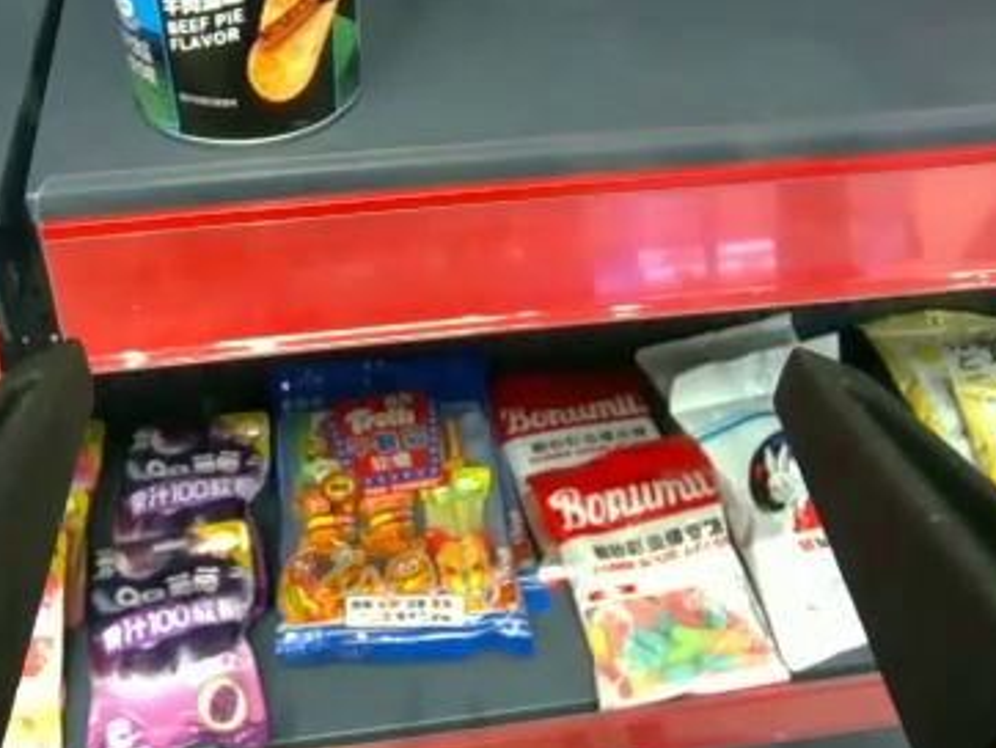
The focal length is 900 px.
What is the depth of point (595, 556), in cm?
58.6
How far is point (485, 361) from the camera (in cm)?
71.8
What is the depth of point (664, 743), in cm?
57.6
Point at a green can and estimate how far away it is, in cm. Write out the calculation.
Position in the image: (229, 17)
Edges: (119, 26), (359, 26)
Apparent size = 359 − 119 = 240 px
Physical size ≈ 6.1 cm
Distance from the camera = focal length × physical size / apparent size = 900 × 6.1 / 240 = 22.9 cm
